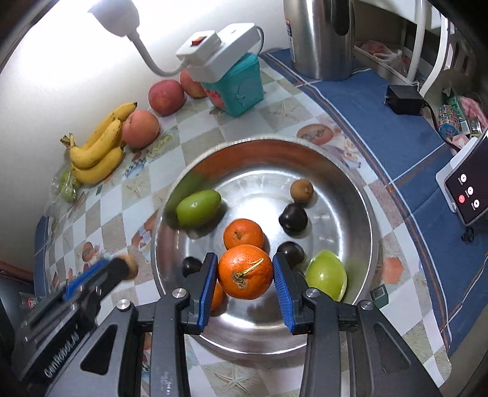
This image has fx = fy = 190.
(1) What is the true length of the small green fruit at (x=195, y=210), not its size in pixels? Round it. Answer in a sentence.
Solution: The length of the small green fruit at (x=195, y=210) is about 5 centimeters.
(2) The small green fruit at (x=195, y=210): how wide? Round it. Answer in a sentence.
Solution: The true width of the small green fruit at (x=195, y=210) is 3 centimeters.
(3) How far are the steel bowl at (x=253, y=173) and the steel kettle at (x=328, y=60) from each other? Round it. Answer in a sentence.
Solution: As the crow flies, the steel bowl at (x=253, y=173) to the steel kettle at (x=328, y=60) is 26 centimeters.
